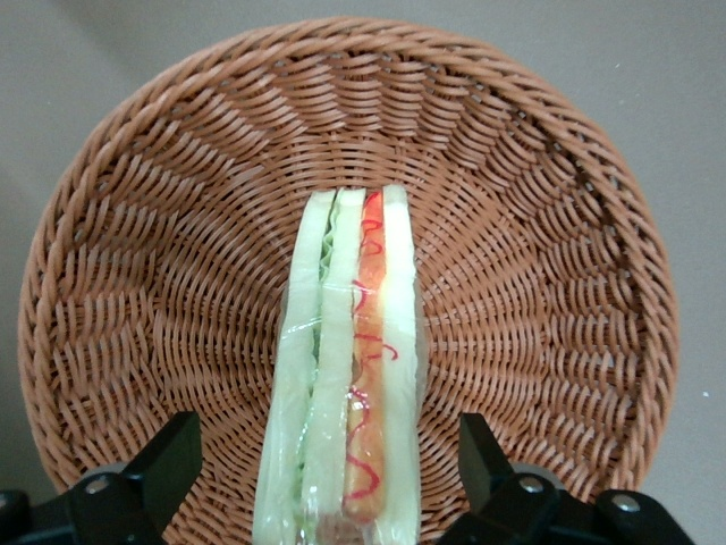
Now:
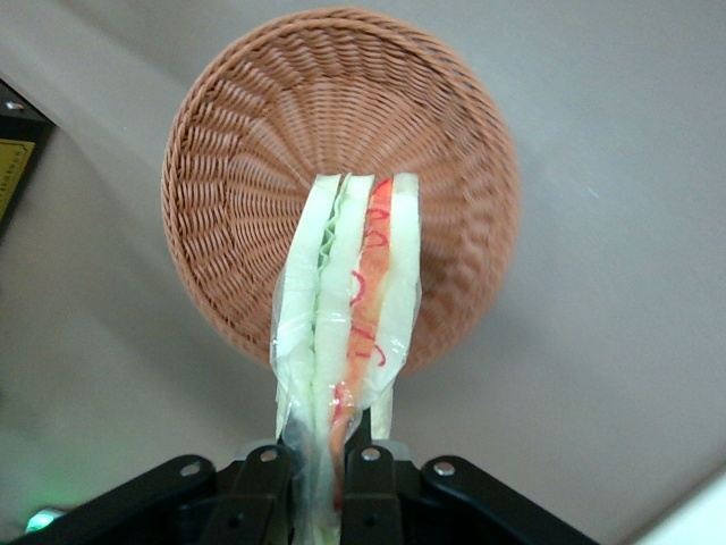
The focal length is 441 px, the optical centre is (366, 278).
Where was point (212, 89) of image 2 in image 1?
[192, 98]
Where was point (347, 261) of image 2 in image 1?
moved
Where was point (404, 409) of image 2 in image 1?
out of view
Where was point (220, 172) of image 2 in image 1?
[158, 236]
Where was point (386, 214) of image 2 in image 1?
moved
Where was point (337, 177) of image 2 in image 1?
moved
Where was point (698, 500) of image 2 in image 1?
out of view
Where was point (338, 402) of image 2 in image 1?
moved
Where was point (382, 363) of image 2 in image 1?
moved
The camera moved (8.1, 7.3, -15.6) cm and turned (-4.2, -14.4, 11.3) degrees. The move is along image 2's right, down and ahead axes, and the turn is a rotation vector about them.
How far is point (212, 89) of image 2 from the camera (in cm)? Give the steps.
In image 1: (192, 98)
Lens distortion: small
Corrected for the turn = (192, 98) rotated by (4.2, 14.4, -11.3) degrees = (274, 100)
Disparity in x = 274 - 212 = 62 px
Pixels from centre = 274 - 366 = -92 px
Depth = (focal length × move right - pixels from centre × move ahead) / disparity = (441 × 8.1 - (-92) × (-15.6)) / 62 = (3572.1 - 1435.2) / 62 = 2136.9 / 62 = 34.5 cm
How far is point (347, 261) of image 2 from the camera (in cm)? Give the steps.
In image 1: it moved, so can't triangulate
Depth by eye ≈ 15.5 cm
